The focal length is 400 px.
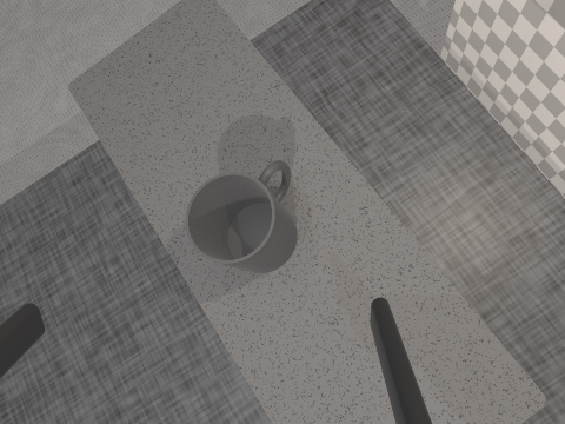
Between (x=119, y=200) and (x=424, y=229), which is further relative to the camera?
(x=119, y=200)

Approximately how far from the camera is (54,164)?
145.2 centimetres

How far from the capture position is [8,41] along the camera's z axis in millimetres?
1634

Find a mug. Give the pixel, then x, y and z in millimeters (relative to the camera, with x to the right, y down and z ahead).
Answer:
(243,220), at (-47, 11, 492)

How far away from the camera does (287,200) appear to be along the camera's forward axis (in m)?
0.490

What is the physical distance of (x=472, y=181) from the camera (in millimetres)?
447

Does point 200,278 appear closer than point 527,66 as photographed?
Yes

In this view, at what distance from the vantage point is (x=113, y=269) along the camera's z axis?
1.712 ft

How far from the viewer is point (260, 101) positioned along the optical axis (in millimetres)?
529

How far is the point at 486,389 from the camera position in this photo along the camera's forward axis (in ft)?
1.300

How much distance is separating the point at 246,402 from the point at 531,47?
2.285 ft

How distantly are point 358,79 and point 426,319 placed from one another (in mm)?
304

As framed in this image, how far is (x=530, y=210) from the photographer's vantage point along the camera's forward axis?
427mm

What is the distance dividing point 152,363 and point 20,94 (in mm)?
1485

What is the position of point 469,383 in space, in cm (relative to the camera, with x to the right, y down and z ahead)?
(19.3, 17.7, 40.1)

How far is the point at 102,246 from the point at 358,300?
0.332m

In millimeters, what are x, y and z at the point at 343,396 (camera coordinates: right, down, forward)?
(66, 197, 426)
